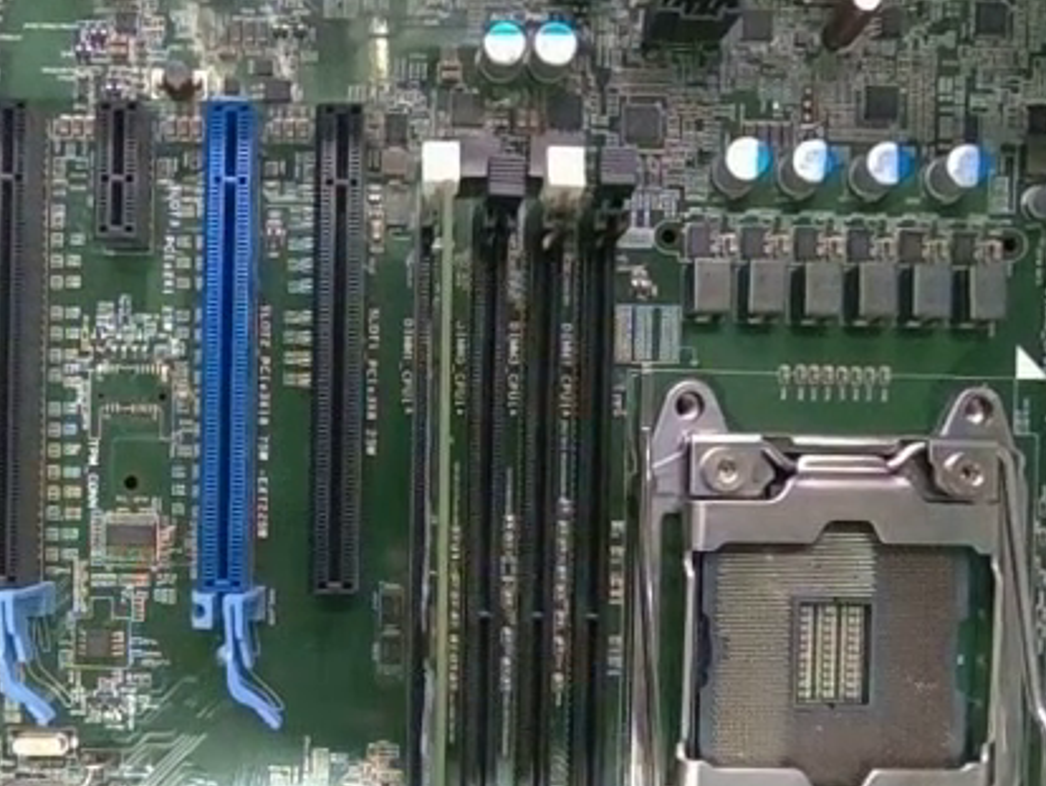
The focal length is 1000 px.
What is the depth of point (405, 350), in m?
0.19
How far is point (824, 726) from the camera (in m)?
0.19
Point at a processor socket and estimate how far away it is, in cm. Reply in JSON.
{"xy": [840, 703], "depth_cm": 19.0}
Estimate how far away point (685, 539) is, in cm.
18.7
